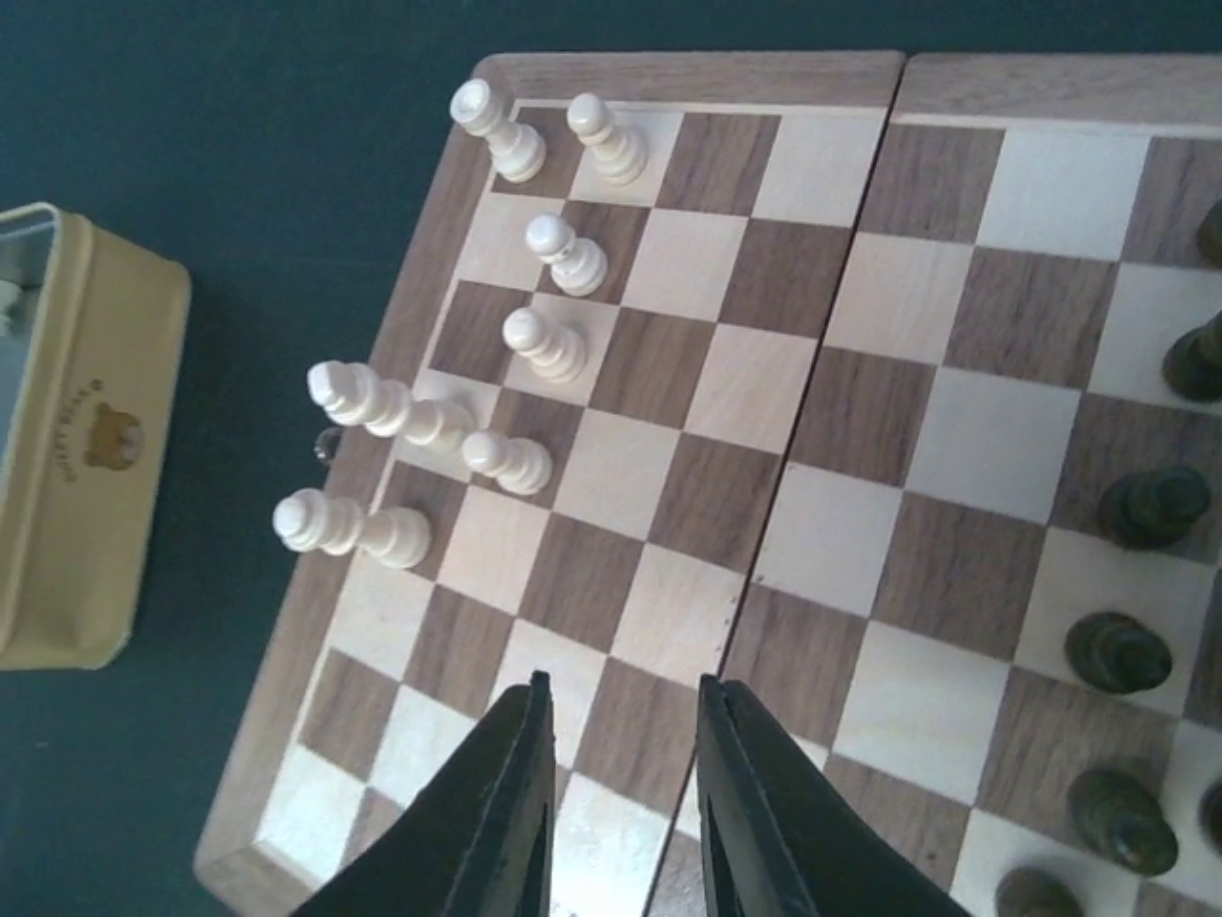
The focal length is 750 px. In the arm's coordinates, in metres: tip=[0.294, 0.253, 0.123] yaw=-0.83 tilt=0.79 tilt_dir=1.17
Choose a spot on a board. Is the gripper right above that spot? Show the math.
Board: pixel (604, 581)
Where the gripper would land: (770, 689)
Gap right in the picture ~ -0.042 m
Gap up in the picture ~ 0.028 m
Picture right, in the arm's axes = (cos(yaw), sin(yaw)) = (cos(-0.83), sin(-0.83)) = (0.675, -0.738)
Picture up, in the arm's axes = (-sin(yaw), cos(yaw)) = (0.738, 0.675)
Move = gap right * picture right + gap up * picture up = -0.042 * (0.675, -0.738) + 0.028 * (0.738, 0.675) = (-0.008, 0.050) m
New position = tip + move = (0.294, 0.253) + (-0.008, 0.050) = (0.286, 0.303) m
Length of the move = sqrt((-0.008)**2 + 0.050**2) = 0.051 m
Lined up (within 0.02 m)? 0.051 >= 0.02, so no
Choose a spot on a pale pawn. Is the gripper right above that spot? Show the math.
Pale pawn: pixel (554, 348)
Where the gripper would land: (770, 689)
Gap right in the picture ~ -0.051 m
Gap up in the picture ~ 0.088 m
Picture right, in the arm's axes = (cos(yaw), sin(yaw)) = (cos(-0.83), sin(-0.83)) = (0.675, -0.738)
Picture up, in the arm's axes = (-sin(yaw), cos(yaw)) = (0.738, 0.675)
Move = gap right * picture right + gap up * picture up = -0.051 * (0.675, -0.738) + 0.088 * (0.738, 0.675) = (0.031, 0.097) m
New position = tip + move = (0.294, 0.253) + (0.031, 0.097) = (0.325, 0.350) m
Length of the move = sqrt(0.031**2 + 0.097**2) = 0.102 m
Lined up (within 0.02 m)? 0.102 >= 0.02, so no
